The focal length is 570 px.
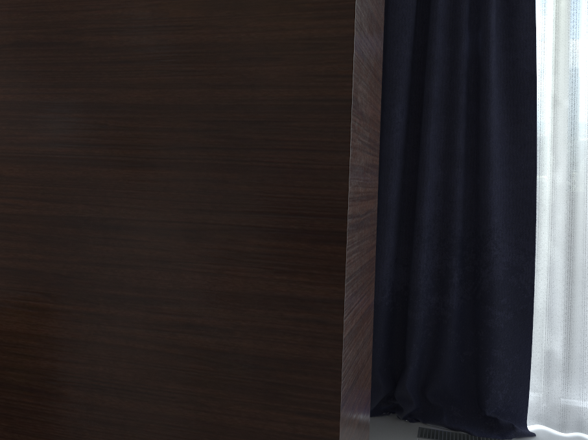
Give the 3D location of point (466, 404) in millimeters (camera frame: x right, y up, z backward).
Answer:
(815, -866, -2797)

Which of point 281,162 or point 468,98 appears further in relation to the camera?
point 468,98

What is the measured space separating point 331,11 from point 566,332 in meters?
2.11

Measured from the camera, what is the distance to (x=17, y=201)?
1417mm

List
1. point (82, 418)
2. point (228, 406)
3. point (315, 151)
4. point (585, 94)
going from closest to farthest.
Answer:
point (315, 151)
point (228, 406)
point (82, 418)
point (585, 94)

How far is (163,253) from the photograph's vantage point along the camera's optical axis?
132 centimetres

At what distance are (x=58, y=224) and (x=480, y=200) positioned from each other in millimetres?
1929

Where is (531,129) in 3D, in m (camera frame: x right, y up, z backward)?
(1.10, 0.42, -2.60)

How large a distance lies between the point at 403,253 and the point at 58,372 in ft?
5.95

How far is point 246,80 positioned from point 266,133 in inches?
5.0

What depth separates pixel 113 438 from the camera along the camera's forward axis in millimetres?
1374

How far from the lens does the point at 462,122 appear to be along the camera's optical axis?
2.66 m

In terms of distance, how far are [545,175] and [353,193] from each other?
177 centimetres

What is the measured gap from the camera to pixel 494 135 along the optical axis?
2.62 metres

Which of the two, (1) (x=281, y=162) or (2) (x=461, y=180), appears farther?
(2) (x=461, y=180)

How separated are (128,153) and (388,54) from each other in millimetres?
1752

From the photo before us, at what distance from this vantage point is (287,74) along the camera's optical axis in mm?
1212

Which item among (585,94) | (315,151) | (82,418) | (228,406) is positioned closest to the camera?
(315,151)

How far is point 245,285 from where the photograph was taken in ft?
4.15

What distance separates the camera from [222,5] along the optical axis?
1.24 meters

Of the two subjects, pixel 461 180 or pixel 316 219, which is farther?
pixel 461 180

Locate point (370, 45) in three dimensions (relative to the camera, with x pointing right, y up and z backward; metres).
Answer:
(0.19, 0.43, -1.38)

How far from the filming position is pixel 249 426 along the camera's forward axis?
1.28 m
